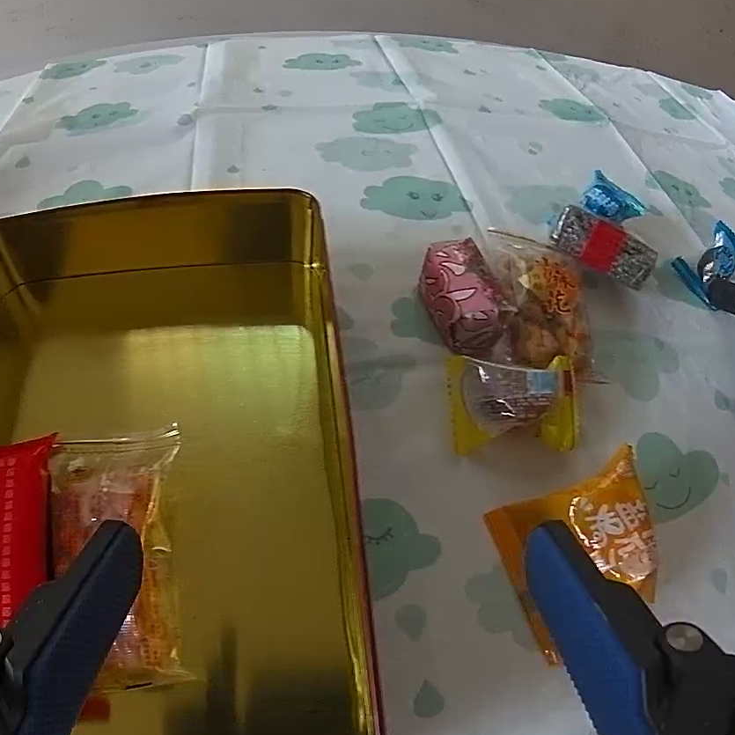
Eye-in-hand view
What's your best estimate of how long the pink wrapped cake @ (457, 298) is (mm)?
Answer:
58 millimeters
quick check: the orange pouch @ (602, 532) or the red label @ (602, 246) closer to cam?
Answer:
the orange pouch
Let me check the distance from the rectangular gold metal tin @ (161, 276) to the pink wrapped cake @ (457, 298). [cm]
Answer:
15.1 centimeters
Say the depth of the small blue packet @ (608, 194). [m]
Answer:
0.290 meters
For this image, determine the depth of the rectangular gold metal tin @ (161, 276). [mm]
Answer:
272 millimeters
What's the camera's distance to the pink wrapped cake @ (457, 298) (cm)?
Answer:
23.5 centimeters
